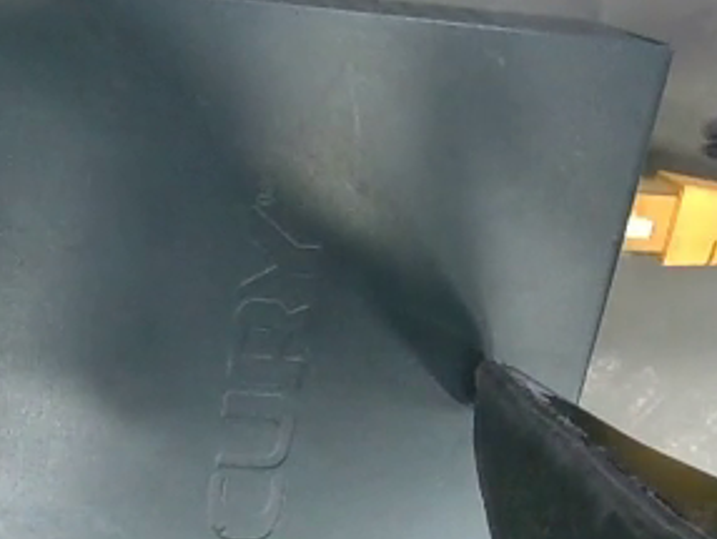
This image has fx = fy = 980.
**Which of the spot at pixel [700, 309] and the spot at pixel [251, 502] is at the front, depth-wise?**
The spot at pixel [251, 502].

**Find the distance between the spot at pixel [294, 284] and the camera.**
14.4 cm.

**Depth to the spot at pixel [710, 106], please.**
17.2 cm.

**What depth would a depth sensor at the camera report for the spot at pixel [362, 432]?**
15.5 cm.

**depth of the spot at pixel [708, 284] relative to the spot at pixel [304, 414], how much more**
3.4 cm.

